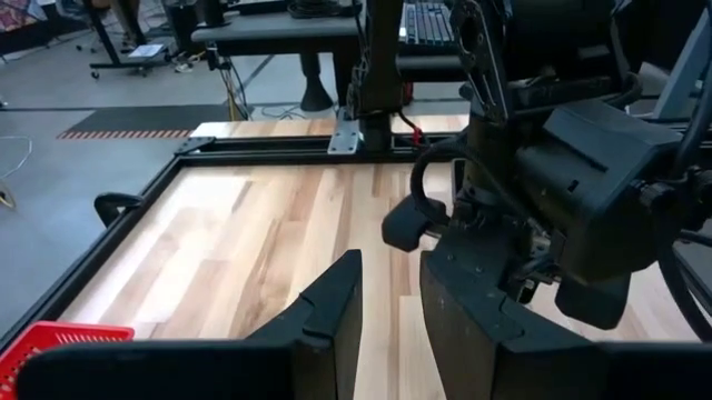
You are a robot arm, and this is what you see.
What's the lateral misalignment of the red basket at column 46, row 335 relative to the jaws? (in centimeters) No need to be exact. Probably 32 cm to the left.
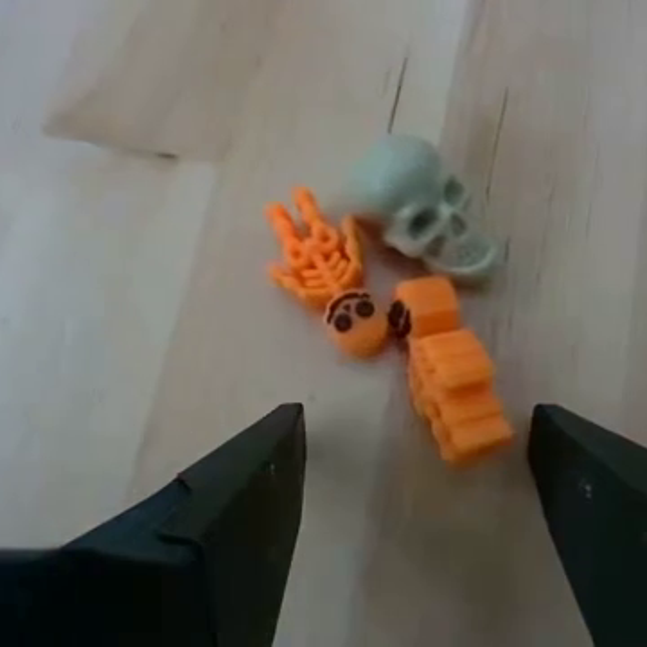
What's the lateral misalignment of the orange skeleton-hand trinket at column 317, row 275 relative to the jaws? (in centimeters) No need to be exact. Probably 2 cm to the left.
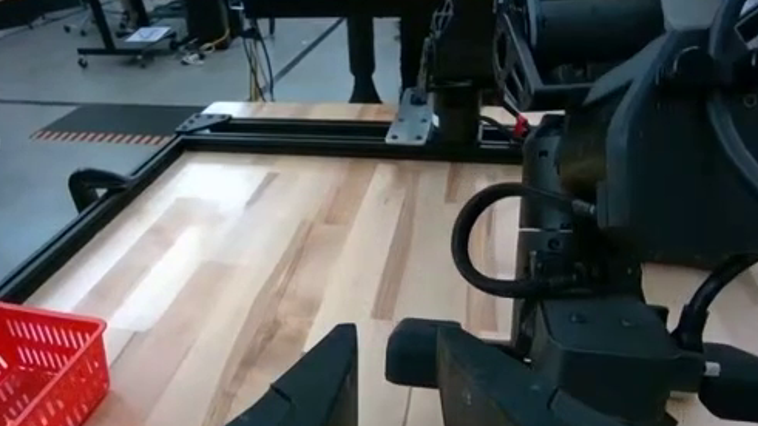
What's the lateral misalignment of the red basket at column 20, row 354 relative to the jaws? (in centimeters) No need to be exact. Probably 26 cm to the left.
